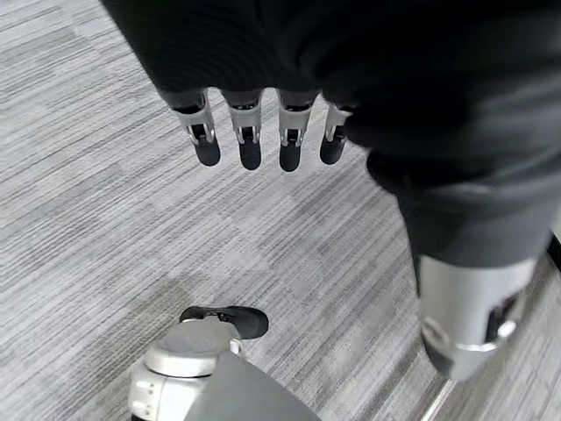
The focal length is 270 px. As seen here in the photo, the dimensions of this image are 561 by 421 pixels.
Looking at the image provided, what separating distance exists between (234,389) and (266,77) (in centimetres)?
24.0

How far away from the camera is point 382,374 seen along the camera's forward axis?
0.672m

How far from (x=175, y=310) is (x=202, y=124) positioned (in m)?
0.521

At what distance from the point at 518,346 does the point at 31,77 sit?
4.725 ft

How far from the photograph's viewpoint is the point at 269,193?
0.672 metres

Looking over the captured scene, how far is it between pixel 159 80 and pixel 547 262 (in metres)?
1.281

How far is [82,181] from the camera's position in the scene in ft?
1.868

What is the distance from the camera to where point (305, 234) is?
67.9cm

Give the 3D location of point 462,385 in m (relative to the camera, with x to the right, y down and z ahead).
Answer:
(0.475, 0.429, 0.736)

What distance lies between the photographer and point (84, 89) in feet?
1.971

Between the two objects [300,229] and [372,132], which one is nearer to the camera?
[372,132]

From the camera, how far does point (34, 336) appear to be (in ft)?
1.635

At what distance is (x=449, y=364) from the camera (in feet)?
0.232

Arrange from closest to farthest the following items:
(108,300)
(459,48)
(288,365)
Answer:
(459,48) < (108,300) < (288,365)

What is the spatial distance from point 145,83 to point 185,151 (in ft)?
0.603

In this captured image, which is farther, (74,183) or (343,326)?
(343,326)

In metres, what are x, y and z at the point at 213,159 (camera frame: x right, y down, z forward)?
(-0.048, -0.045, 0.181)

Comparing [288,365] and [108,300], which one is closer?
[108,300]

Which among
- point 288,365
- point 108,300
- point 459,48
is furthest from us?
point 288,365

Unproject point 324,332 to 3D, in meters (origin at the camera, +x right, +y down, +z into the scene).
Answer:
(0.092, 0.252, 0.648)

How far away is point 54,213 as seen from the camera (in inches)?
21.44

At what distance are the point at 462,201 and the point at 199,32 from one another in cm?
6.3

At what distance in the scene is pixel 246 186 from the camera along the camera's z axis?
0.660m
